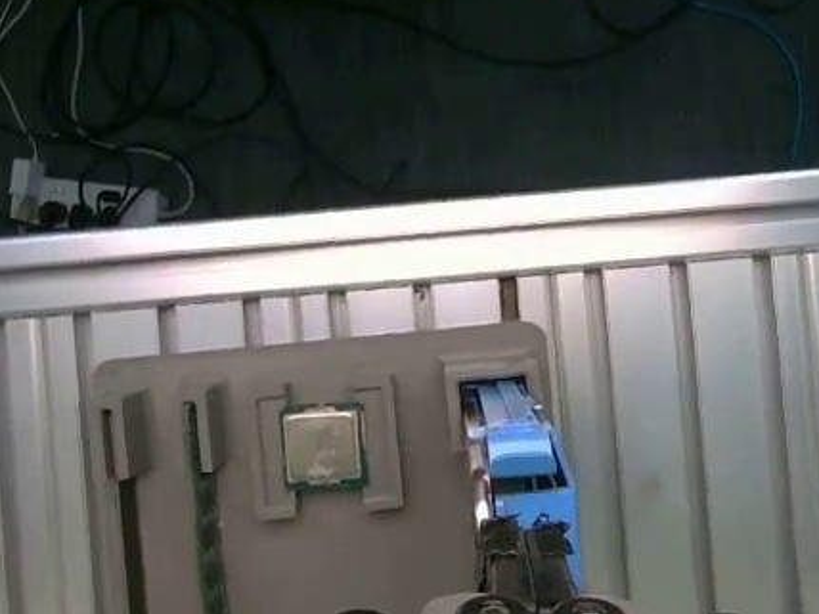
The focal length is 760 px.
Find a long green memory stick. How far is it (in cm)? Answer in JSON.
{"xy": [203, 536], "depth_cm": 31.9}
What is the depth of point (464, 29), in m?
1.159
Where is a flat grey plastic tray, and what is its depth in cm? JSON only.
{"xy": [400, 593], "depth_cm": 33.9}
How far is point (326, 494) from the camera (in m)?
0.339
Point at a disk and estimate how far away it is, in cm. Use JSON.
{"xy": [511, 431], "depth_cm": 20.0}
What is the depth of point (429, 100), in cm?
115.7
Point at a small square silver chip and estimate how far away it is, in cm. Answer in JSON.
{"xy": [320, 446], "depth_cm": 32.8}
